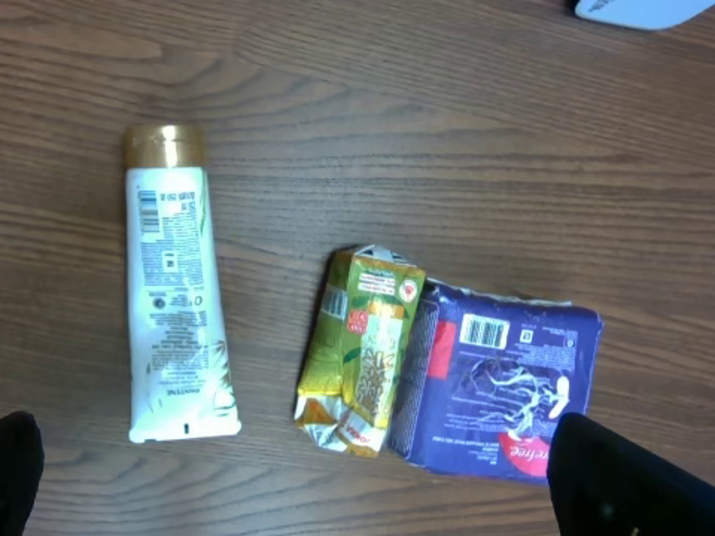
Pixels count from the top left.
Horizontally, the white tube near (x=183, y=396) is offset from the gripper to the left.
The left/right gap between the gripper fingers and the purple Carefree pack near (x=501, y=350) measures 14.1 cm to the right.
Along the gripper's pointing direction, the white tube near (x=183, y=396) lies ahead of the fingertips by 18.3 cm.
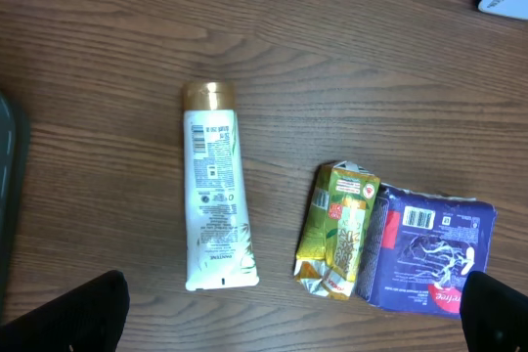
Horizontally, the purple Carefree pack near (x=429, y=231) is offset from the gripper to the right.
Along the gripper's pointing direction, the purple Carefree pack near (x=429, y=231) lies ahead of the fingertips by 19.0 cm.
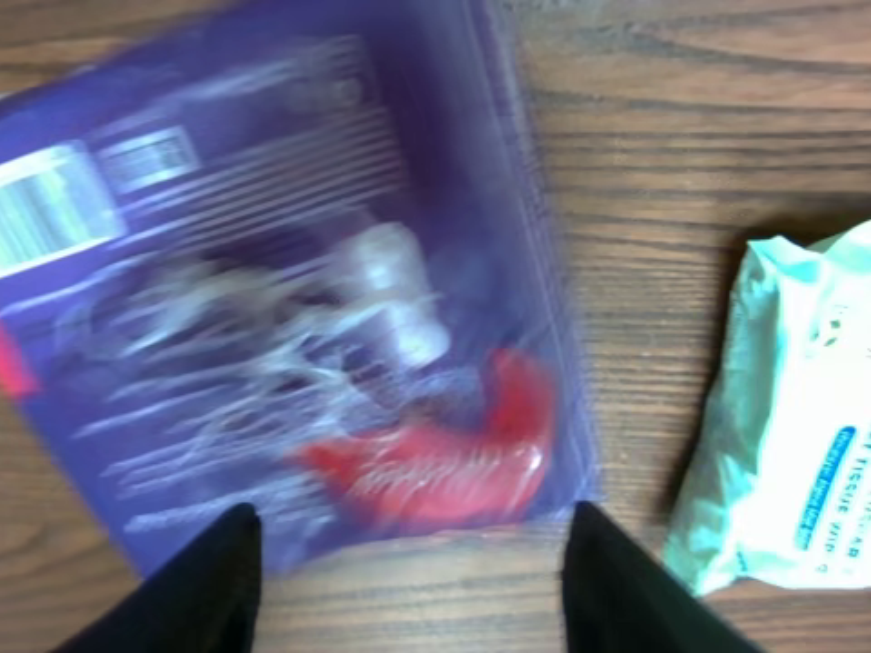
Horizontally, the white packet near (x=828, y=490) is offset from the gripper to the right.
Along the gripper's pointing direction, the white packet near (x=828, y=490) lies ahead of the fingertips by 5.2 cm.
